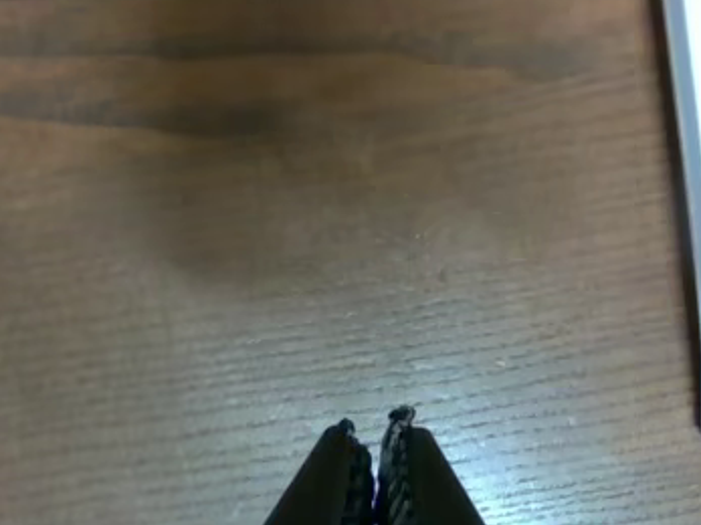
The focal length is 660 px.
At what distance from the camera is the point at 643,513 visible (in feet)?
0.60

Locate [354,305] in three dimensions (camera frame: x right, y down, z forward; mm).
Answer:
(1, 11, 175)

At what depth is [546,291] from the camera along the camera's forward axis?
17.5cm

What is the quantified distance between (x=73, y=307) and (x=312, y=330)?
62mm

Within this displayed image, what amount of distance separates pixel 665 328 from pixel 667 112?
2.31 inches

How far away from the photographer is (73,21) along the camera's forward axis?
16.4 centimetres

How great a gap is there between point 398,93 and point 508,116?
0.03 meters

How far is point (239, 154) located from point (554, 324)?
9.5cm

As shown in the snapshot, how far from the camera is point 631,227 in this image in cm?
17.3

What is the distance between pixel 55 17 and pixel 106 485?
12.2 centimetres

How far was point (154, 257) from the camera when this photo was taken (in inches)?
6.78

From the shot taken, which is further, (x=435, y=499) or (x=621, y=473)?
(x=621, y=473)

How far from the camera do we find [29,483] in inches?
7.07

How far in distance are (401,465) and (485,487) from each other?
10.8 centimetres

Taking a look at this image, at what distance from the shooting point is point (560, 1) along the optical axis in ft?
0.54

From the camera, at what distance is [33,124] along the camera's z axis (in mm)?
167

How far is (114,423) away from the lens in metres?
0.18

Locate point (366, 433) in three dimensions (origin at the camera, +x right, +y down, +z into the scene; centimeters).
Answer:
(0.5, 4.6, 17.9)

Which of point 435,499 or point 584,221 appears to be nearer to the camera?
point 435,499

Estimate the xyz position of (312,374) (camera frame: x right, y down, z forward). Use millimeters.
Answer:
(-10, 30, 177)
